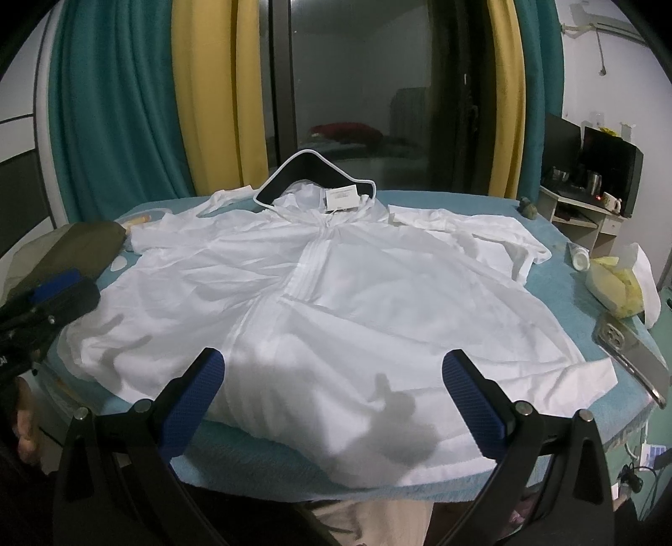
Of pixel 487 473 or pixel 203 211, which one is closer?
pixel 487 473

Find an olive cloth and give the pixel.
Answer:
(72,248)

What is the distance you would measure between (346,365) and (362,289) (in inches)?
4.63

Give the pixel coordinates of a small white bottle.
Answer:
(580,256)

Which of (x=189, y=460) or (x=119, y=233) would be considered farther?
(x=119, y=233)

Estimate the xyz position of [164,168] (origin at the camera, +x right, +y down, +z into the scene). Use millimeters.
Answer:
(-470, -309, 562)

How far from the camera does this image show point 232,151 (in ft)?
1.895

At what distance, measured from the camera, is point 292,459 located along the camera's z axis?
0.128 metres

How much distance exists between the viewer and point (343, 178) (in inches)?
18.60

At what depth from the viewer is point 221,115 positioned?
0.511 meters

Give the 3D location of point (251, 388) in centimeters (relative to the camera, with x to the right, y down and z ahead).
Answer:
(-4.3, 5.8, 12.4)

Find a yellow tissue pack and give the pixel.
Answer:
[618,286]

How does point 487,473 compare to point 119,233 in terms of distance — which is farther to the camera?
point 119,233

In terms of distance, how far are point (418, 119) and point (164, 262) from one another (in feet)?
4.201

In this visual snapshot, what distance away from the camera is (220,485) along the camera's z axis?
109mm

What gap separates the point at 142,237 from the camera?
0.362 meters

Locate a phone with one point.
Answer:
[630, 353]

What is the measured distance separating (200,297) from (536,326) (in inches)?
13.60

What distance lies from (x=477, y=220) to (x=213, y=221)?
0.469 metres

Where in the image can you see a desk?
[588, 206]

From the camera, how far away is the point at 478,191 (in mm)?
966

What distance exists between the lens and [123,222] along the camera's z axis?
51.0 cm
